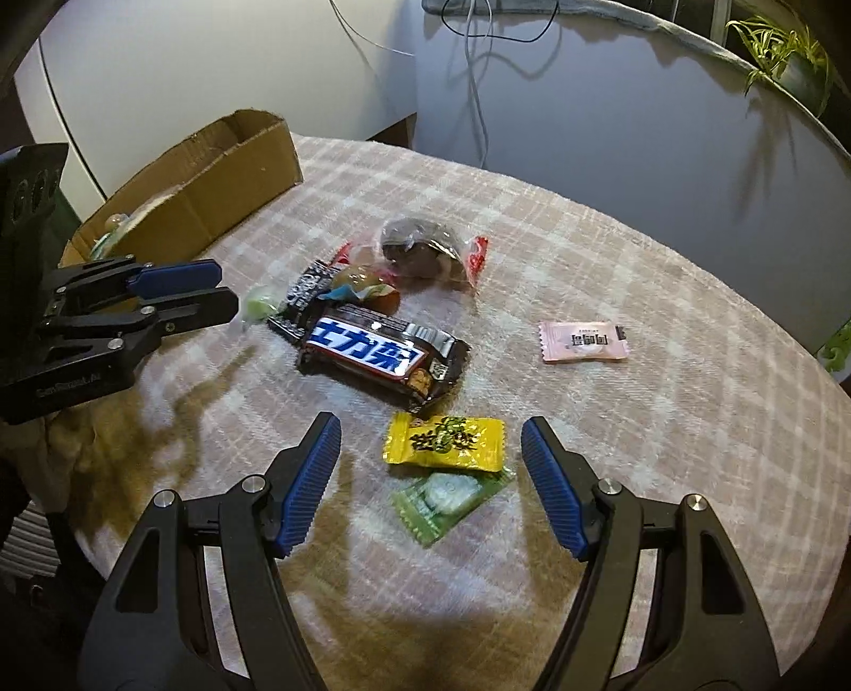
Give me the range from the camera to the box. 19.7 centimetres
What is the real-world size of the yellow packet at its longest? 4.8 centimetres
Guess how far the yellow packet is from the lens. 12.6 centimetres
